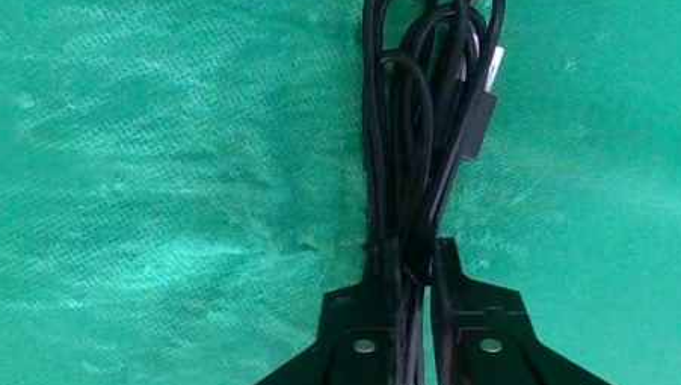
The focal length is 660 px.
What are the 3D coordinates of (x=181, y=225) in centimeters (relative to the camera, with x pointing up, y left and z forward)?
(-0.9, 3.9, 16.5)

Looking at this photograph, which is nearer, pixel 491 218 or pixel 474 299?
pixel 474 299

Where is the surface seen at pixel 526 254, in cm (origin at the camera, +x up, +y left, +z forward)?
(-1.8, -5.3, 18.3)

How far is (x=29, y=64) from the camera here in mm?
149

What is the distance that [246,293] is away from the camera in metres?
0.172

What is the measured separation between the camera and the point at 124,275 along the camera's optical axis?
165mm

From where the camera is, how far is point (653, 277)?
0.632ft

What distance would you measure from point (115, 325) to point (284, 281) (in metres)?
0.044

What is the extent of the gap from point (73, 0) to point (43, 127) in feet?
0.094

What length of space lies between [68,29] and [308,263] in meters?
0.077

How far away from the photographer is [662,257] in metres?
0.191

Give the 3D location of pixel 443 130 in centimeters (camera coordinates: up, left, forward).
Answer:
(1.4, -2.4, 15.4)

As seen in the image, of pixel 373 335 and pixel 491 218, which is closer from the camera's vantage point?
pixel 373 335

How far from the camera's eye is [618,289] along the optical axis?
0.192 meters

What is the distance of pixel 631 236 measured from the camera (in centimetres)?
18.7

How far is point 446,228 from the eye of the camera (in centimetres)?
17.7

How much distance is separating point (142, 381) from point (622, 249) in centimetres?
14.0

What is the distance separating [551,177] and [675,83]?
4.2 cm

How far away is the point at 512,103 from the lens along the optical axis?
6.70 inches

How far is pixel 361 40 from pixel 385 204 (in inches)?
1.54
